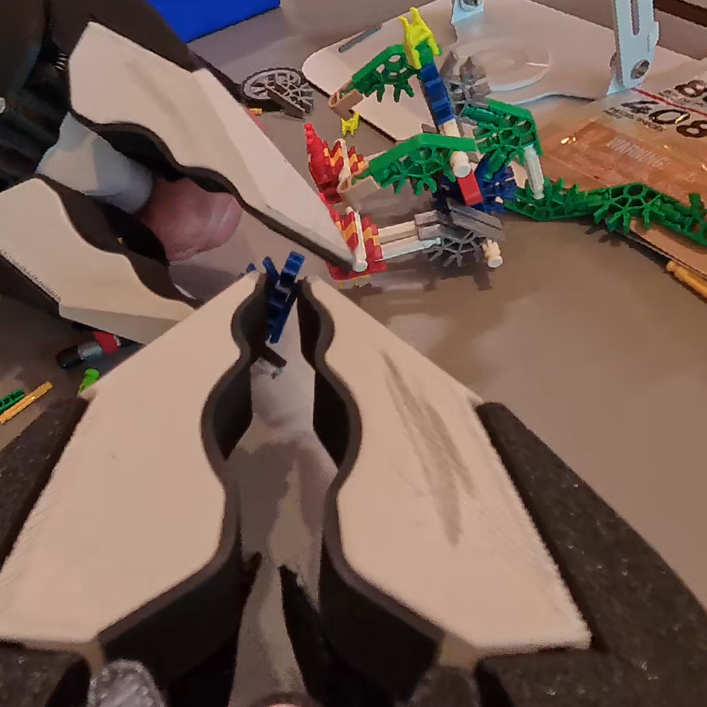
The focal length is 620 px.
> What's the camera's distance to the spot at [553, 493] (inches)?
The camera is 3.3 in from the spot at [553, 493].
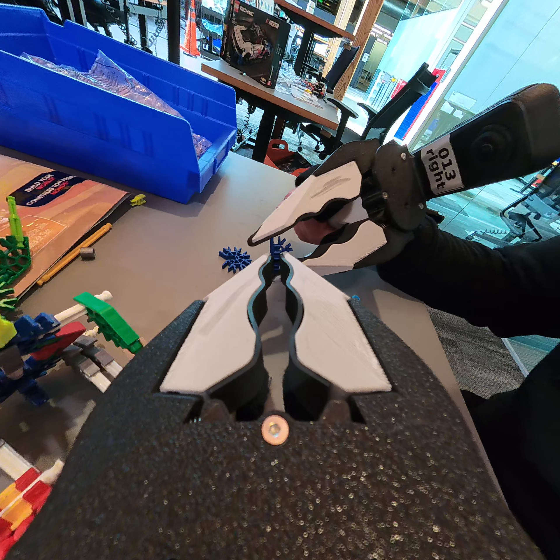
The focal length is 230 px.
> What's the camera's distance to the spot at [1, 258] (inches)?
The camera is 6.5 in from the spot at [1, 258].
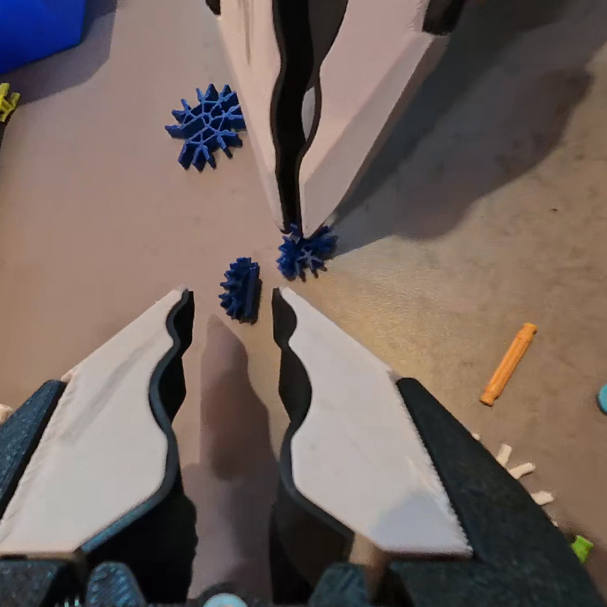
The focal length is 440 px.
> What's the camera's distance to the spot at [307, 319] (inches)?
The camera is 4.6 in from the spot at [307, 319].
